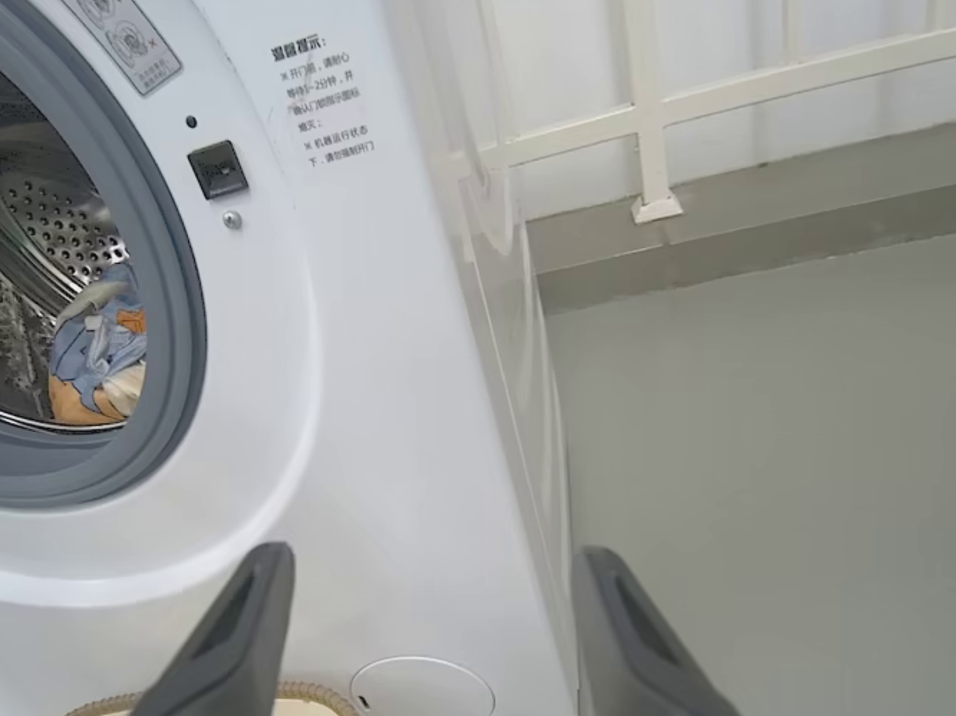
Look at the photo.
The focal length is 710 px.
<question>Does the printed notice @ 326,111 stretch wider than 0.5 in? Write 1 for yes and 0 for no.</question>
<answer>1</answer>
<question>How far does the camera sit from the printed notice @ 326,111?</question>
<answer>10.7 in, roughly.</answer>
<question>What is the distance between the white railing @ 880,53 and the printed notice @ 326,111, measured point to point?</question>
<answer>approx 40.0 in</answer>
